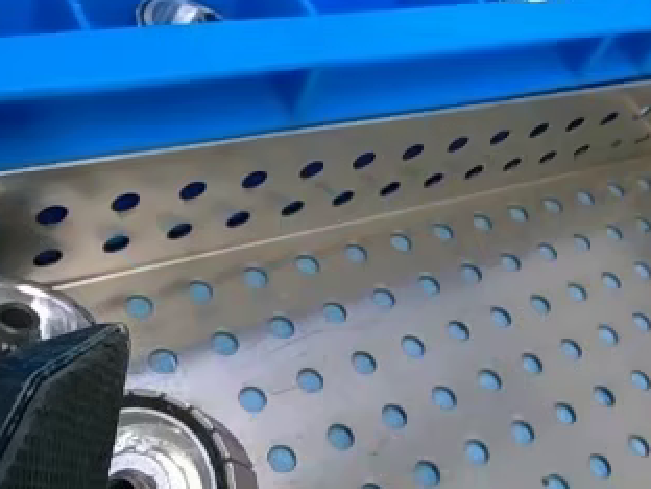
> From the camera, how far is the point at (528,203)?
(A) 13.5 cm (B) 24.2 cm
(B)
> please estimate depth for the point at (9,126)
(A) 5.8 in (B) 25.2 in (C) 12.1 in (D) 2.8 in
(A)
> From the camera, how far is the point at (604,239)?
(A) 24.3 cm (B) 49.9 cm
(A)
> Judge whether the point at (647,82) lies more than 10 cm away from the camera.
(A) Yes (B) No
(A)
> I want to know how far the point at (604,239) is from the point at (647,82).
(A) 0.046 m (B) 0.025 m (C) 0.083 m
(A)
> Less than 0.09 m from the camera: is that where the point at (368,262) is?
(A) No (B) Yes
(A)
